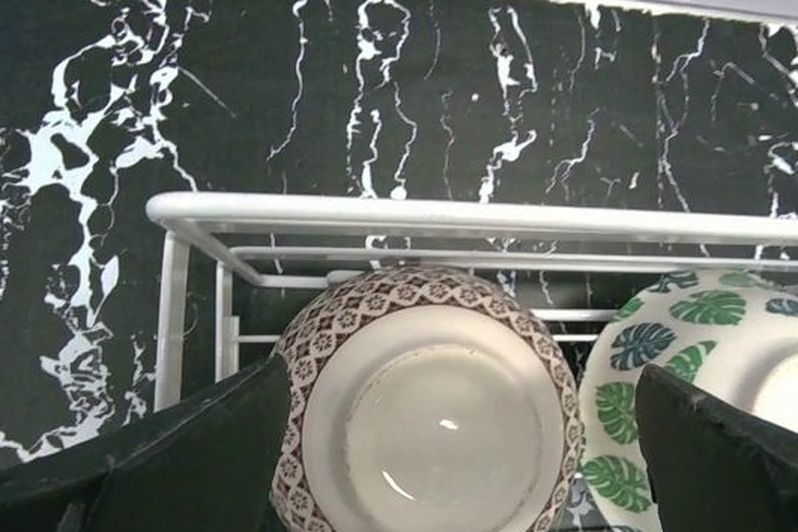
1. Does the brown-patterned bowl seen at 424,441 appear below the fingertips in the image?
Yes.
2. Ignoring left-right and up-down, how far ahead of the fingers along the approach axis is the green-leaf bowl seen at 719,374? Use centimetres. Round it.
About 2cm, forward only.
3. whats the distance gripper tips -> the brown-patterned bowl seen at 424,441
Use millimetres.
I'd put it at 20mm.
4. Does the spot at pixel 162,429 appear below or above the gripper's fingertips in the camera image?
The spot at pixel 162,429 appears below the gripper's fingertips in the camera image.
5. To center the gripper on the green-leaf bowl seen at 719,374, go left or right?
Easy: right.
